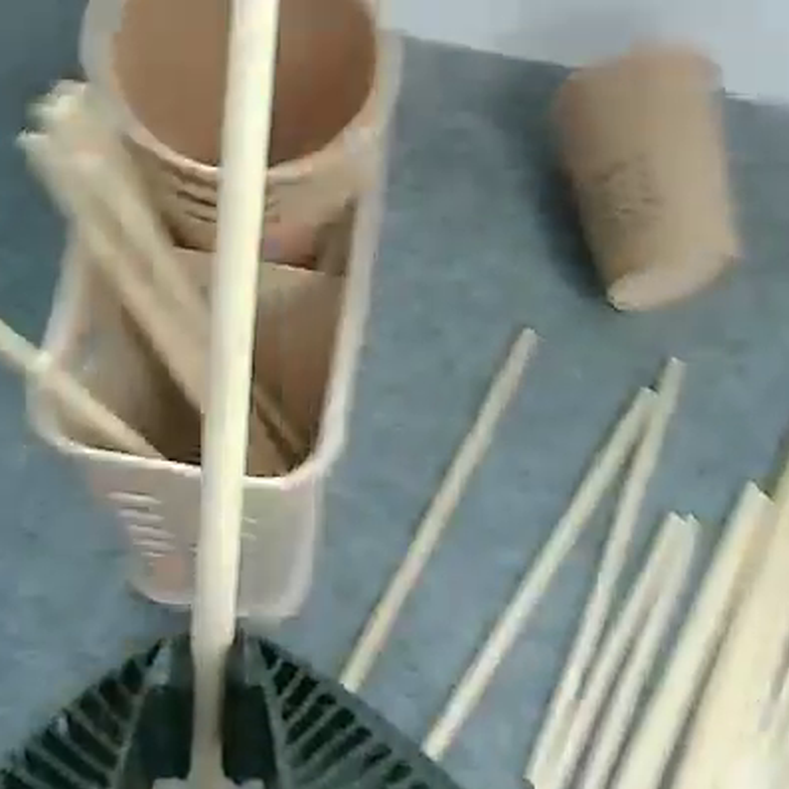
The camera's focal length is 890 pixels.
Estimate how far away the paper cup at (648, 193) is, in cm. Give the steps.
Actual size ≈ 10.5 cm
Opposite edges: (630, 54), (663, 304)
Apparent size = √((663 − 630)² + (304 − 54)²) = 252 px
Depth = focal length × actual size / apparent size = 890 × 10.5 / 252 = 37.1 cm
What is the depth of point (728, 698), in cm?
34.5
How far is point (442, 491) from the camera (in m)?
0.379
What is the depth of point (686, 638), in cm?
35.4
